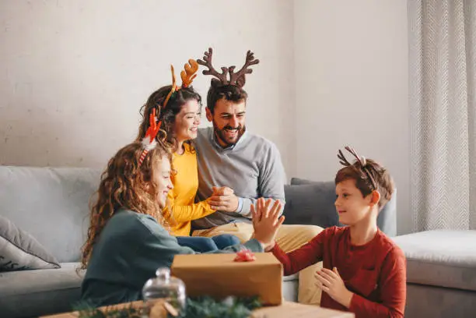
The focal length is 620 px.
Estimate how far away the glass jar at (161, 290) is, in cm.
126.5
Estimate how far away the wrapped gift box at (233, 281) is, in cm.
139.9
